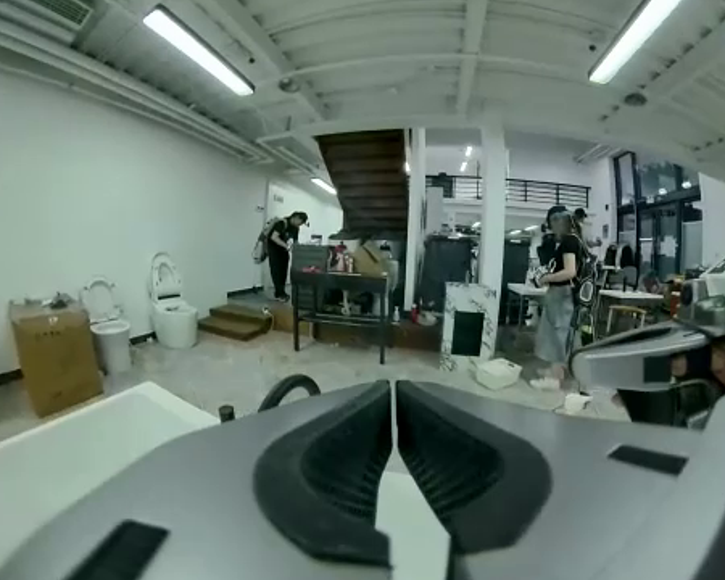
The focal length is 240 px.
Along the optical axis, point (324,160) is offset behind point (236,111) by 0.92 m.
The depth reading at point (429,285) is 2.79 m.
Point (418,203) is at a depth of 2.87 m.
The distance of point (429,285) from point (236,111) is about 3.34 m.
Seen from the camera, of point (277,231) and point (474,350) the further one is point (277,231).
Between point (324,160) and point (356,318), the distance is 2.49 m.
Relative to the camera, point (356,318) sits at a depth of 2.63 m.
